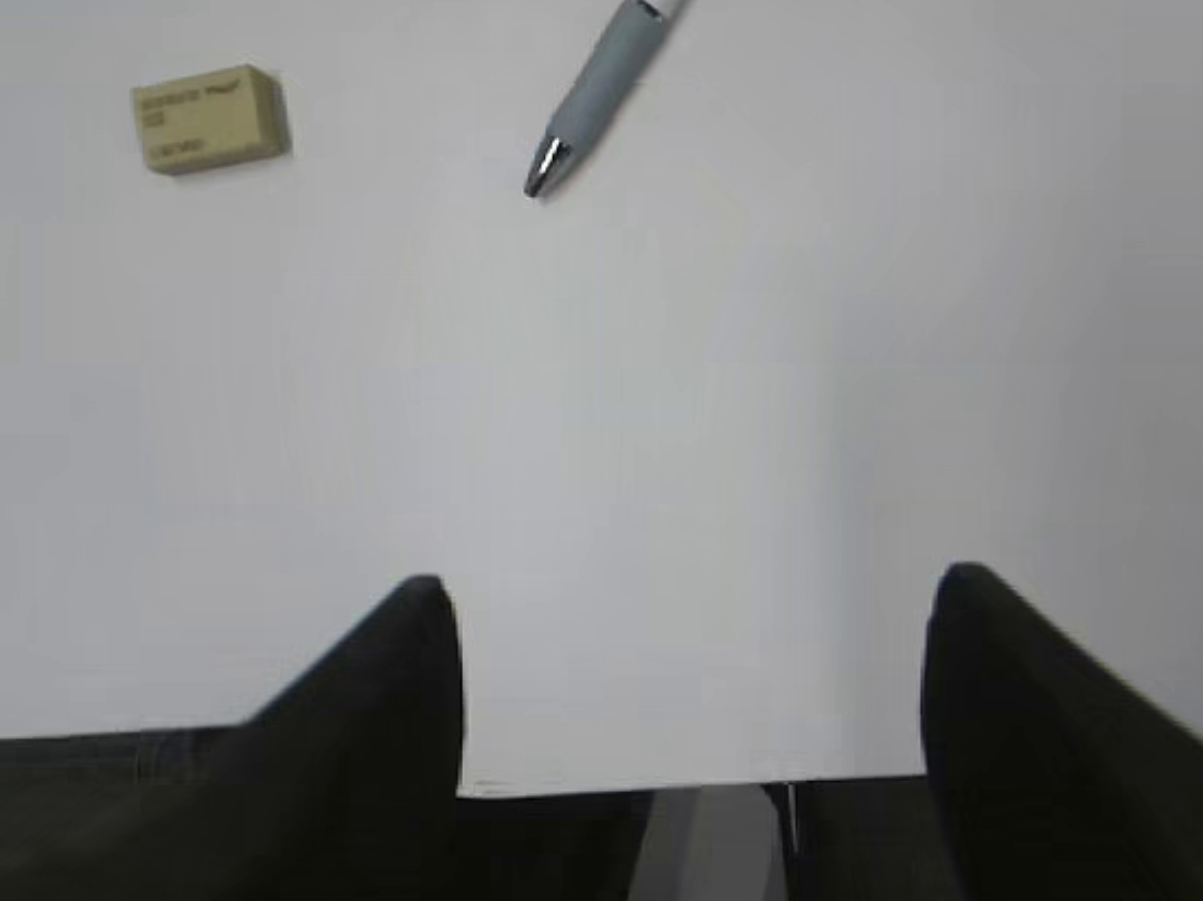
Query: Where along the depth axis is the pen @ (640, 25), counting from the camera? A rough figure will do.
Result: Roughly 0.26 m.
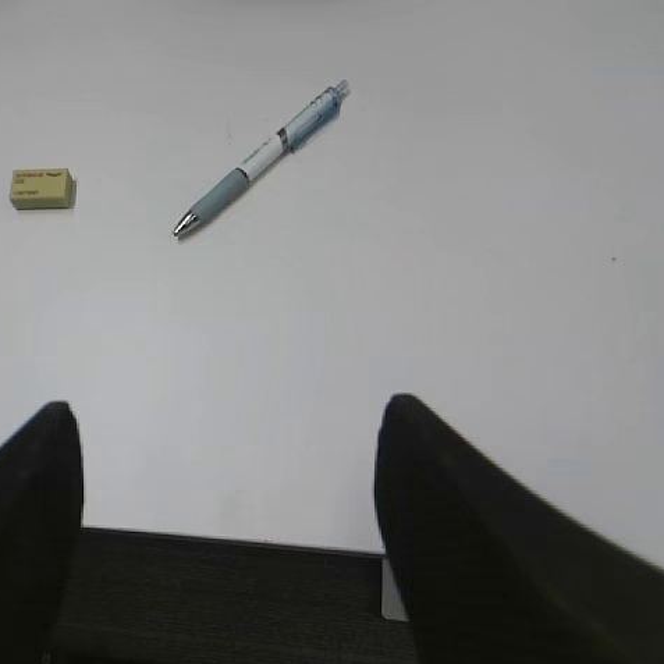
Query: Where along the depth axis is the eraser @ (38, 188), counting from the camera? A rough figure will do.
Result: Roughly 0.39 m.
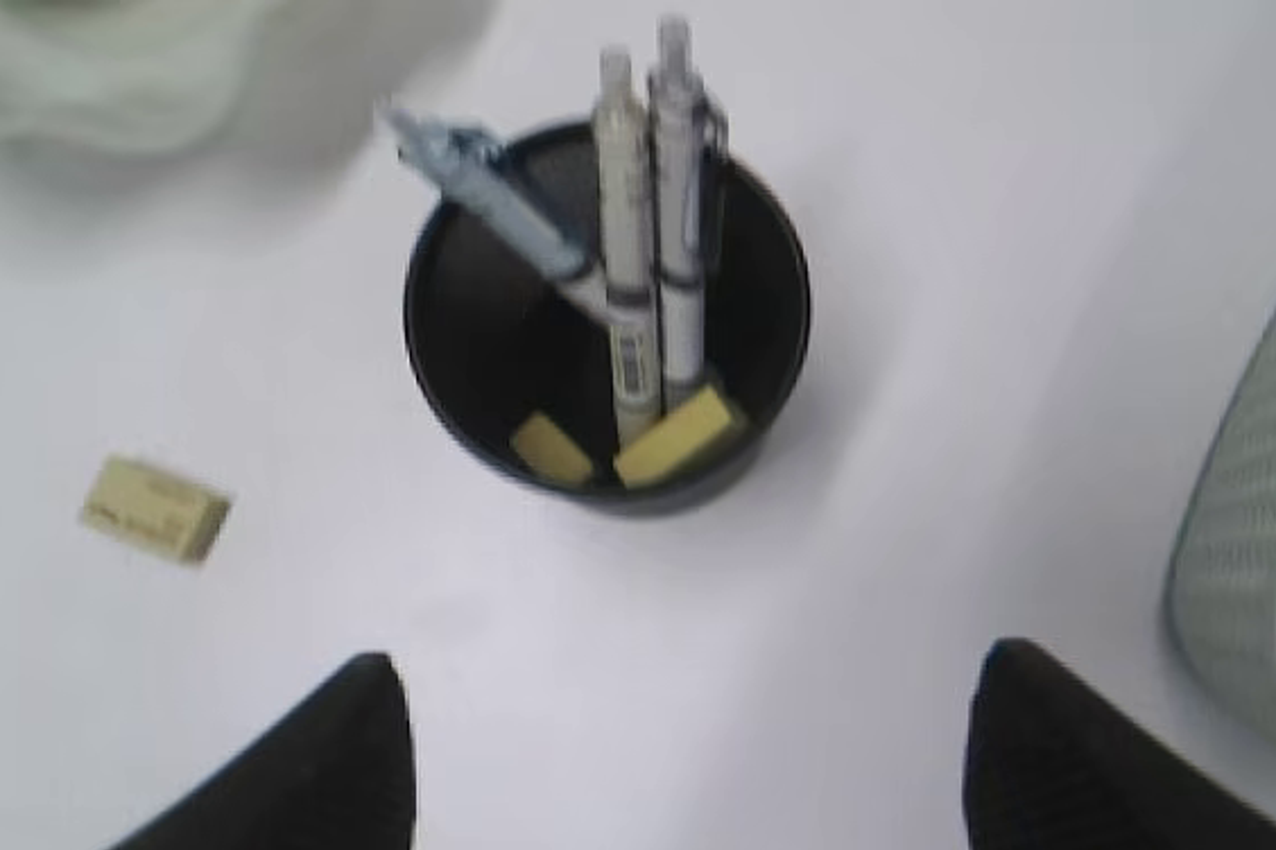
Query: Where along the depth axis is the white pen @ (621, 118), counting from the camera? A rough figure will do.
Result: Roughly 0.20 m.
